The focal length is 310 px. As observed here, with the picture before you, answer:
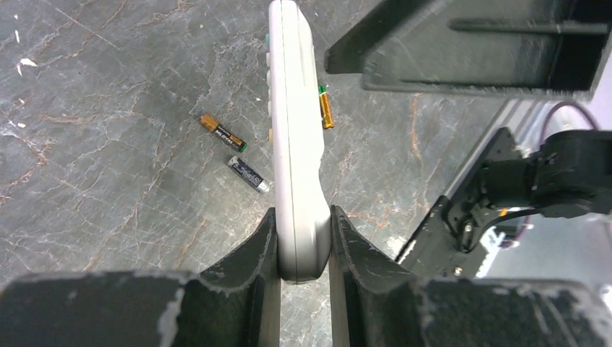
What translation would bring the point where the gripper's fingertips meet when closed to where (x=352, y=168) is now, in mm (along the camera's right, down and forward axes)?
(45, -25, 178)

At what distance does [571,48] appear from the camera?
110 millimetres

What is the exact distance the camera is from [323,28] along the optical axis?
324mm

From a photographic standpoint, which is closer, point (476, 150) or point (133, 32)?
point (133, 32)

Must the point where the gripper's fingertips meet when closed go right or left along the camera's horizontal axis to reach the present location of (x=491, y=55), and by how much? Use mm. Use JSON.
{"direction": "right", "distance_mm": 68}

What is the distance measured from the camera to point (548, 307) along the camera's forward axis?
0.032 meters

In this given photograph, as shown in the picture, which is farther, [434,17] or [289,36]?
[289,36]

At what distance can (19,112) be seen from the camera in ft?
0.657

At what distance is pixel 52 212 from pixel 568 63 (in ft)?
0.941

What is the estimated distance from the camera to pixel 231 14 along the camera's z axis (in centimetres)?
27.6

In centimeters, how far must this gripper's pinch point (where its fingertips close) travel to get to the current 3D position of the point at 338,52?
10.7

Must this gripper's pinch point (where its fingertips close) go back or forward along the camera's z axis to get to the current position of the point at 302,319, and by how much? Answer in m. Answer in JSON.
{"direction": "back", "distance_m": 0.062}

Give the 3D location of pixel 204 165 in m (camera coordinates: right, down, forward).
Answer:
(-0.087, -0.007, 0.254)

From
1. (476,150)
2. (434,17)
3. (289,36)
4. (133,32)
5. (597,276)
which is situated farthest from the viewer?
(597,276)

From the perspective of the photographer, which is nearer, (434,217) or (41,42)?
(41,42)

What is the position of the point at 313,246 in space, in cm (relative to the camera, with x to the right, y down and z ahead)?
(0.1, 2.2, 9.6)

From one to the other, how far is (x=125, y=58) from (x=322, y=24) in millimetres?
189

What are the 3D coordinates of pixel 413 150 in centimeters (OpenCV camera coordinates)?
(12.4, -2.9, 37.4)

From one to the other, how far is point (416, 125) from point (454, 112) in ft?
0.256

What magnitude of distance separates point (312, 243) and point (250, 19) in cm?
25.4

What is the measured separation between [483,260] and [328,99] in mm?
306

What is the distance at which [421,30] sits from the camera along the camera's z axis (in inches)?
4.28

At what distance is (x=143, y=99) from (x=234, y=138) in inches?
2.91

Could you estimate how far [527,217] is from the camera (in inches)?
18.52

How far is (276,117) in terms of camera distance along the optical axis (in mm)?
125

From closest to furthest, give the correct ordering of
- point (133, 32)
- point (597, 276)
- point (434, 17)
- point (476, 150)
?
point (434, 17) → point (133, 32) → point (476, 150) → point (597, 276)

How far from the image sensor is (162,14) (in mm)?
247
